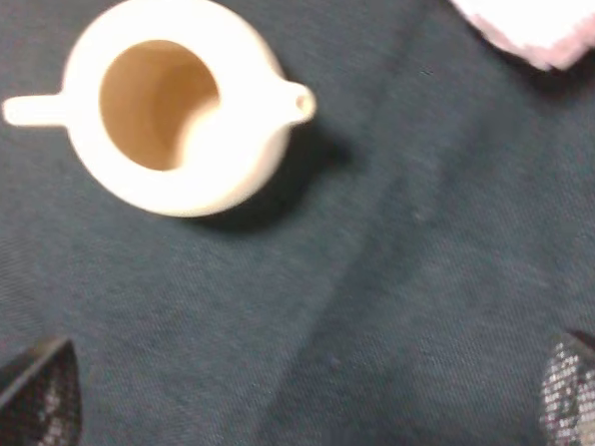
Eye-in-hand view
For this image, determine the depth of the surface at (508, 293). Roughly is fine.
about 0.28 m

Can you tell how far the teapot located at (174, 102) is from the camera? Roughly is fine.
about 0.28 m

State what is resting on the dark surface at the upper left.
A cream toy teapot

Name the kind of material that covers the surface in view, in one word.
Fabric

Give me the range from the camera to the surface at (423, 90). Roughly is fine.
about 0.27 m

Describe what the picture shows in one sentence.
A small cream-coloured toy teapot without a lid sits on dark blue-grey fabric, with part of a pale pink object at the top right and gripper fingers at the bottom corners.

